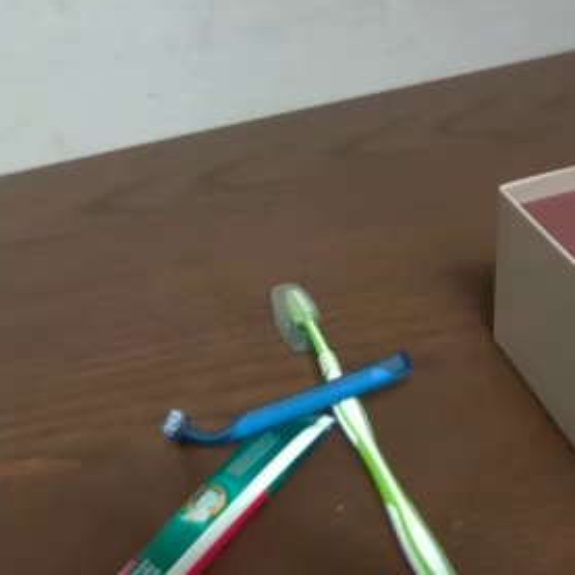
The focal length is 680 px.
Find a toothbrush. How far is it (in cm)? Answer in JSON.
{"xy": [314, 399], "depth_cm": 31.2}
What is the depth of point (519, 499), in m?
0.274
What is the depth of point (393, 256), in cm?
42.7
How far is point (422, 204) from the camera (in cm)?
47.3
